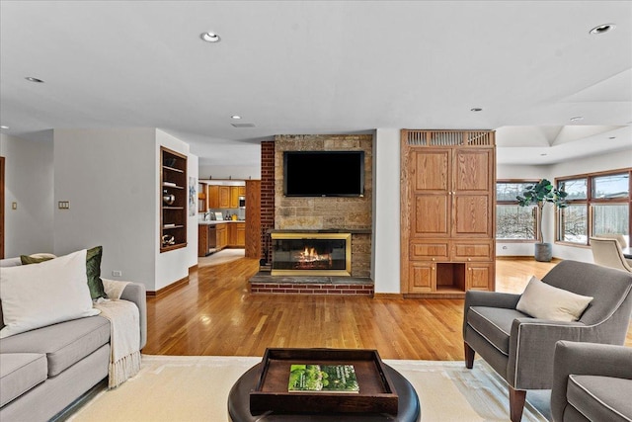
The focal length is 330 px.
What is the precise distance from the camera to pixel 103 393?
2250 millimetres

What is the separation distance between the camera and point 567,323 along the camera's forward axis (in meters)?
1.96

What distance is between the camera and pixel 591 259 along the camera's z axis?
24.5 ft

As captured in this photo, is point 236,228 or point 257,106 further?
point 236,228

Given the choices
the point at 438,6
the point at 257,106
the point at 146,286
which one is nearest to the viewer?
the point at 438,6

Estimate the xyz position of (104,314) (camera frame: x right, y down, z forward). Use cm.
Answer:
(-149, 73, 235)

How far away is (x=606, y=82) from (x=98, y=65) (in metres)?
4.70

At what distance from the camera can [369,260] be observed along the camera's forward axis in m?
5.31

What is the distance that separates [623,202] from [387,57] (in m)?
7.37

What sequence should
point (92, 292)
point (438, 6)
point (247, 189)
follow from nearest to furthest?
point (438, 6) → point (92, 292) → point (247, 189)

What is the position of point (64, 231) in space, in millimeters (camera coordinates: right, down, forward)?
(-3667, 303, 4879)

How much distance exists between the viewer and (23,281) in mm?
2105

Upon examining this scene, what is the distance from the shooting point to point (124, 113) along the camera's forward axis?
13.2 ft

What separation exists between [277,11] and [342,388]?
80.2 inches

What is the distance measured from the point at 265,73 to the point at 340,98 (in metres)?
0.94

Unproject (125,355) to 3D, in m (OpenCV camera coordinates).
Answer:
(-1.38, 1.05, 2.43)

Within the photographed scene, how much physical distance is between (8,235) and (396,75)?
6.51 metres

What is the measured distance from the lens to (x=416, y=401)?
1.45 m

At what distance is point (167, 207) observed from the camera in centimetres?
539

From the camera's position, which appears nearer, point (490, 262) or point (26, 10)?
point (26, 10)

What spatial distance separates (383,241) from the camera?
4855mm

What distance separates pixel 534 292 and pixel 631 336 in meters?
1.92

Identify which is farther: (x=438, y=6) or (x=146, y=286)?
(x=146, y=286)
